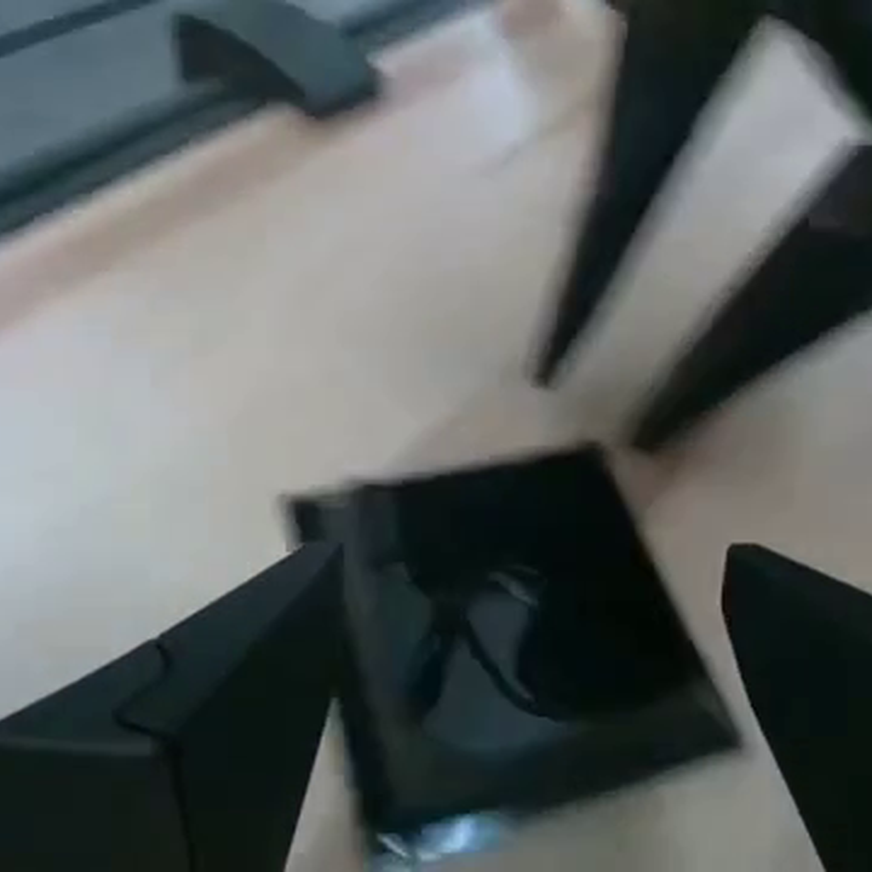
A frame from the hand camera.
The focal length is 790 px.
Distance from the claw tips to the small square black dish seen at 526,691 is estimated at 0.023 meters.
